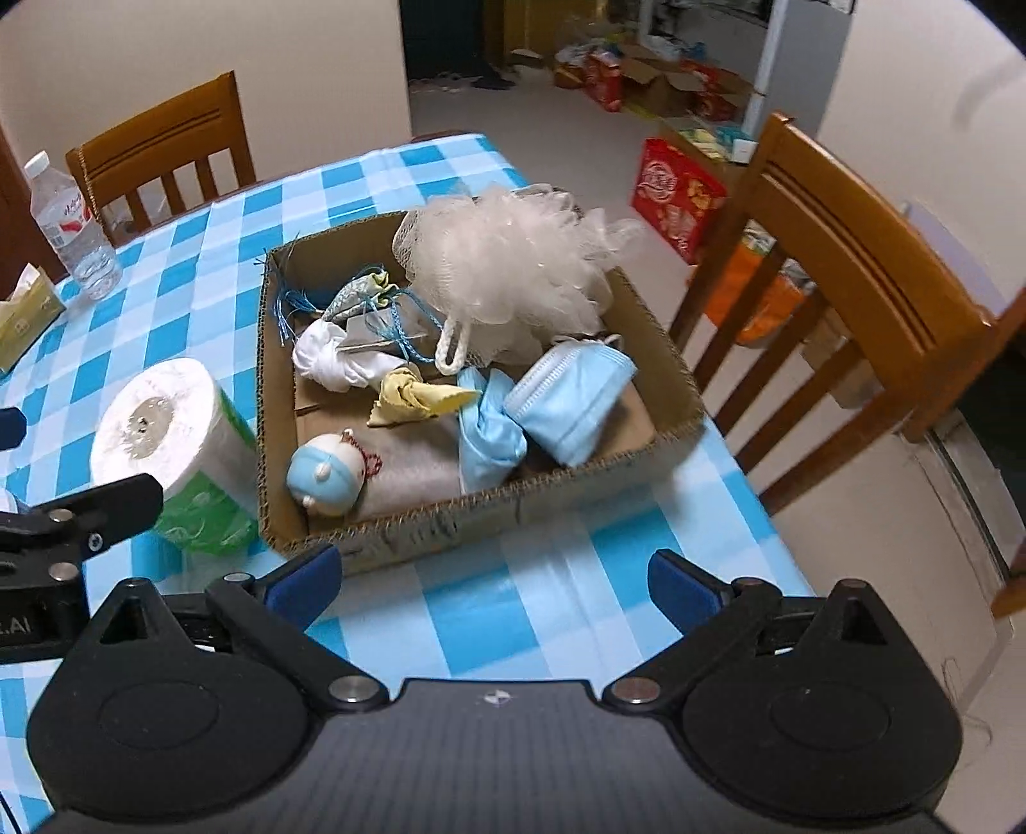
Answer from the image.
Input: If the blue face mask at (564, 401) and the small blue-and-white plush at (326, 476) were swept leftward together in the camera's view, which of the blue face mask at (564, 401) or the small blue-and-white plush at (326, 476) would be at the back, liable to be bumped from behind?
Output: the blue face mask
Input: Which border of the image, left or right, is nearer to the small blue-and-white plush at (326, 476)?
Output: left
Input: If the toilet paper roll at (172, 424) and the blue face mask at (564, 401) exchange spots in this image, where does the toilet paper roll at (172, 424) sit relative to the blue face mask at (564, 401), right or left?
Output: right
